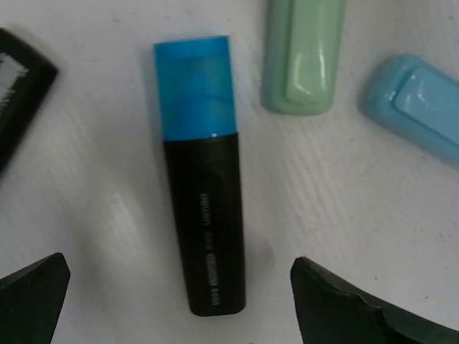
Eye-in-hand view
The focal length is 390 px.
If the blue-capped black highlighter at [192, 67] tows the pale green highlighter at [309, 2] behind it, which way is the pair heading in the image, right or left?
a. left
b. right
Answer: a. left
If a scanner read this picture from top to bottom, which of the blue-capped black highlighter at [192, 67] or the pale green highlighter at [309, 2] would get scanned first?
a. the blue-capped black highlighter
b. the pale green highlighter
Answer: b. the pale green highlighter
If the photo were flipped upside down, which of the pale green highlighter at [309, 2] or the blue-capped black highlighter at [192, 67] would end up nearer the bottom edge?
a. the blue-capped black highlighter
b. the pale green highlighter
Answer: b. the pale green highlighter
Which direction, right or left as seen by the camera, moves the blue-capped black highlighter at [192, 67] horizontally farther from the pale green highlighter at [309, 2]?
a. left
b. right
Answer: a. left
